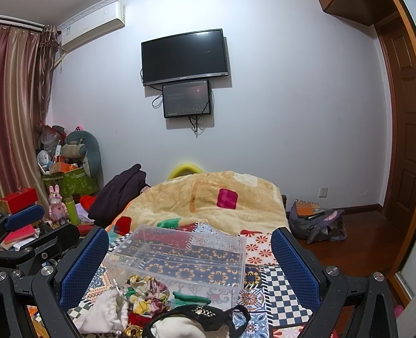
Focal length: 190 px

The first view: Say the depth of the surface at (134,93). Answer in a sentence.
It's about 5.2 ft away.
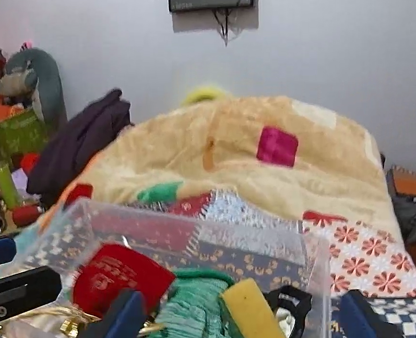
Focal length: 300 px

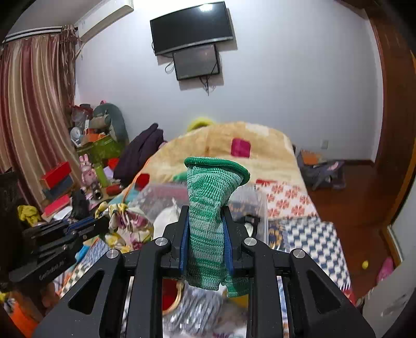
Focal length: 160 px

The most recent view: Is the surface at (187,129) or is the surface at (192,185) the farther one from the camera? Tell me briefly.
the surface at (187,129)
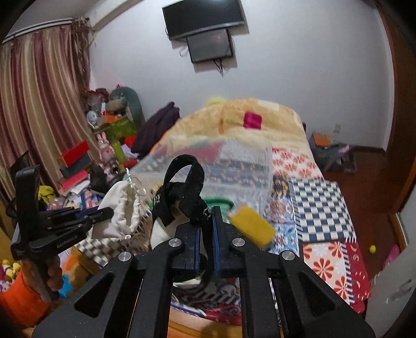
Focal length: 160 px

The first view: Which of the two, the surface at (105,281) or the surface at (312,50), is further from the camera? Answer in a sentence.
My answer is the surface at (312,50).
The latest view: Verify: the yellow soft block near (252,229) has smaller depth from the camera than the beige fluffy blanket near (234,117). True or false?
True
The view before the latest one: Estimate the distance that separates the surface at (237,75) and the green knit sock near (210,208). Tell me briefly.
approx 4.7 ft
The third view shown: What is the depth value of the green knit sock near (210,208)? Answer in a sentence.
The depth is 0.3 ft.
